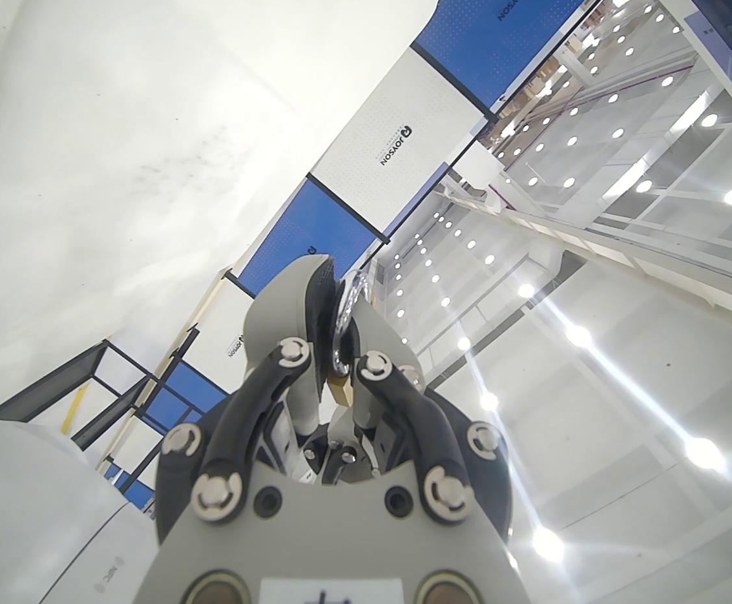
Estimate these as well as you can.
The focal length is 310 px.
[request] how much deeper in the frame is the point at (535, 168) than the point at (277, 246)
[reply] 6.73 metres
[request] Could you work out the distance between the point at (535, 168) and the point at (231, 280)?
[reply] 10.63 metres
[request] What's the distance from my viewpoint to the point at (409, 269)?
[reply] 11.65 metres
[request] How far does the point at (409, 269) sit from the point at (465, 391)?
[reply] 4.75 metres
